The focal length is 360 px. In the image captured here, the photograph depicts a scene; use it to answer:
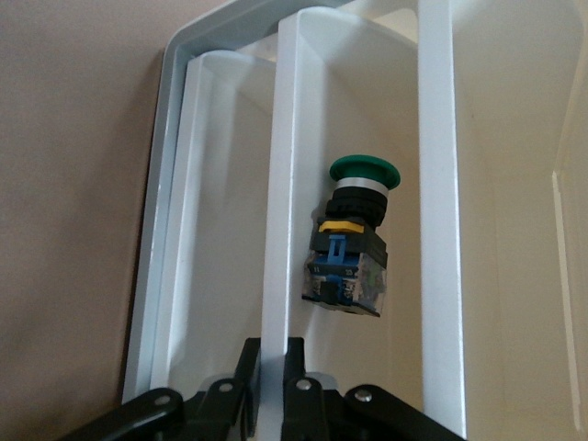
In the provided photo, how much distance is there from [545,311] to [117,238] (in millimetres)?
396

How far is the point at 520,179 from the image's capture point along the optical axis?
0.384 m

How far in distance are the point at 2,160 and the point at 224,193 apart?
102 mm

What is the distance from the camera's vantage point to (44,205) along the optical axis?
0.154 m

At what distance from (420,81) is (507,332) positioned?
344mm

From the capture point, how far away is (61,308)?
0.158 m

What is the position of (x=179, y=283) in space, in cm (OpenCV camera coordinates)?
(-5.9, 3.0, 18.0)

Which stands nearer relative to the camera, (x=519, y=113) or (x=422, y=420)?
(x=422, y=420)

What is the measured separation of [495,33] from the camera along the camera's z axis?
17.6 cm

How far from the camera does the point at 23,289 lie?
146mm

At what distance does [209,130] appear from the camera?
201 millimetres

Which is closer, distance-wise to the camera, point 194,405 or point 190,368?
point 194,405

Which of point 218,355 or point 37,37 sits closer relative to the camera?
point 37,37

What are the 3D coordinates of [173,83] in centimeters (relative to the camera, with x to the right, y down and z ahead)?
(-6.8, -7.8, 19.5)

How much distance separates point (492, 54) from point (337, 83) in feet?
0.278

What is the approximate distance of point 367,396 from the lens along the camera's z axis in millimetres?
108

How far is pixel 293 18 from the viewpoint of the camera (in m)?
0.162

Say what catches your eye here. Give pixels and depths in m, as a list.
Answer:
- drawer (433, 303): 0.115 m
- button (353, 242): 0.167 m
